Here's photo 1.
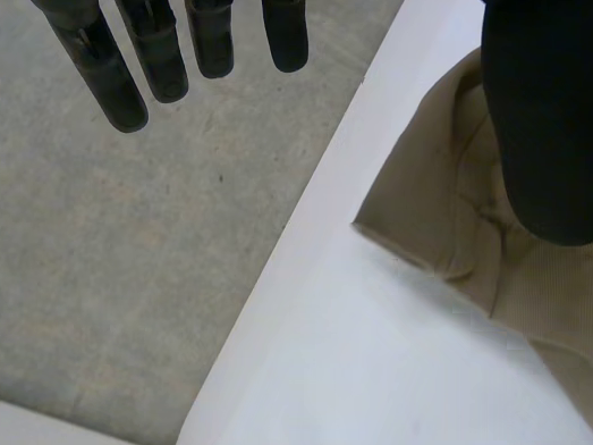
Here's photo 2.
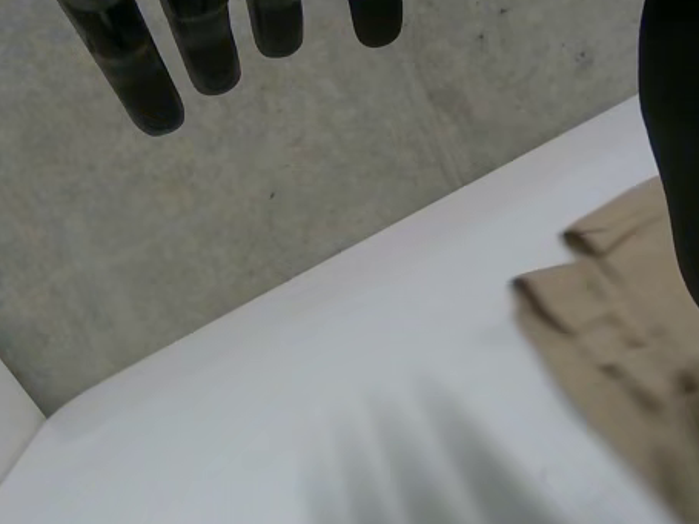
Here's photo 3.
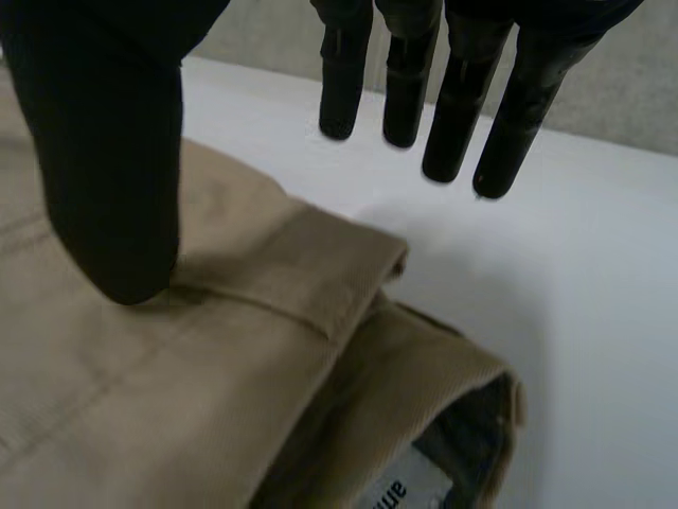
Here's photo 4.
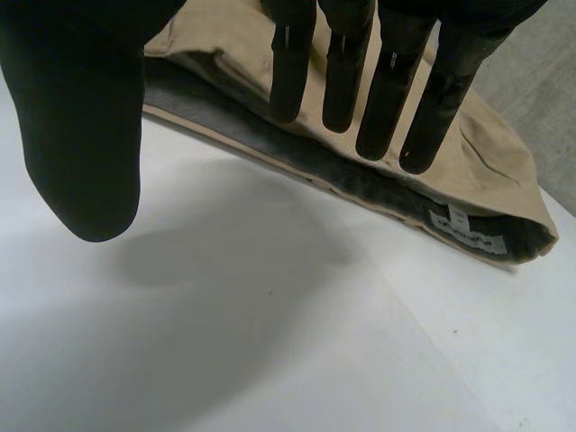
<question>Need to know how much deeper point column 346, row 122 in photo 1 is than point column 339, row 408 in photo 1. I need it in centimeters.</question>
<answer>about 27.5 centimeters</answer>
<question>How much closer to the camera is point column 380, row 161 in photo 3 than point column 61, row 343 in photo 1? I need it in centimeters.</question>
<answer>23.2 centimeters</answer>
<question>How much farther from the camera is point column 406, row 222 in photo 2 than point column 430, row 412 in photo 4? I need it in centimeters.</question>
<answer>57.8 centimeters</answer>
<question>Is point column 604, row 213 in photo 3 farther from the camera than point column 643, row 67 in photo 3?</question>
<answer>no</answer>
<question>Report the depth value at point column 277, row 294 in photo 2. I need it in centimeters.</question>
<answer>about 71.2 centimeters</answer>
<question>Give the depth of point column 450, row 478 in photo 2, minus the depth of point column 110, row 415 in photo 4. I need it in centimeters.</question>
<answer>16.6 centimeters</answer>
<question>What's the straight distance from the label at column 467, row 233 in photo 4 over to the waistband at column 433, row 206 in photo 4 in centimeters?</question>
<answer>about 3.5 centimeters</answer>
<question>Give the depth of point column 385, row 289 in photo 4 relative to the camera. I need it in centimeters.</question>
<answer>about 19.2 centimeters</answer>
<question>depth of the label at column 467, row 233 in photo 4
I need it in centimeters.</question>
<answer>about 27.4 centimeters</answer>
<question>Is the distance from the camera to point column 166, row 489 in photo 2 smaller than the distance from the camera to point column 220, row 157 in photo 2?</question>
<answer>yes</answer>
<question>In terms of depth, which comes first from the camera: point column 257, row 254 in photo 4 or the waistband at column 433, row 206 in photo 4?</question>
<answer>point column 257, row 254 in photo 4</answer>
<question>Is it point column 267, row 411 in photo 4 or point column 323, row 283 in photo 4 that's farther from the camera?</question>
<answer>point column 323, row 283 in photo 4</answer>
